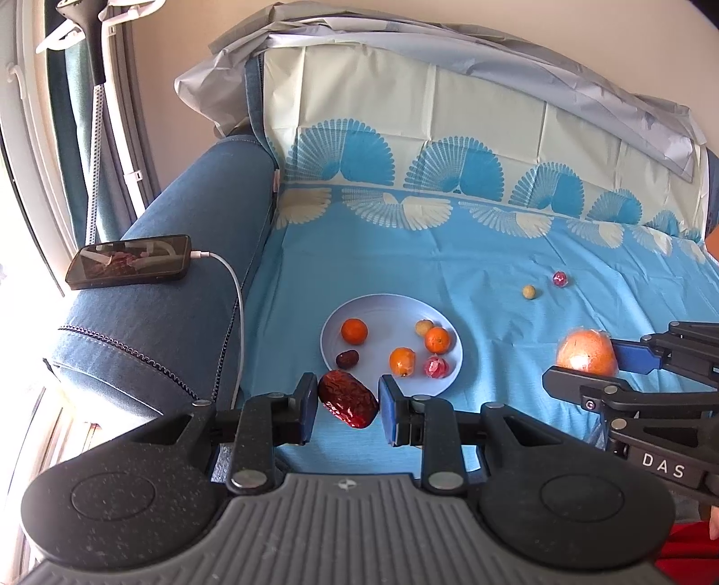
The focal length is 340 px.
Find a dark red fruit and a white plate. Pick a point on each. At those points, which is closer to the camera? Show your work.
Dark red fruit: pixel (340, 390), depth ≈ 14.0 cm
White plate: pixel (390, 317), depth ≈ 50.3 cm
Comparison: 14.0 < 50.3
Closer to the camera: dark red fruit
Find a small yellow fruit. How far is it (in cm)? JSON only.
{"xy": [423, 326], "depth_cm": 47.5}
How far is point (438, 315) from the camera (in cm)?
49.2
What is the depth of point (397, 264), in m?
0.617
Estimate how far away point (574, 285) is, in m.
0.592
